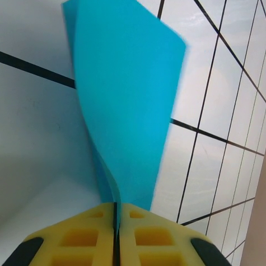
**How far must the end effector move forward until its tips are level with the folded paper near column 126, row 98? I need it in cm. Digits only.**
6.5

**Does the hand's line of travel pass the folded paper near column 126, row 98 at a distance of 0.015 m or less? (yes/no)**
no

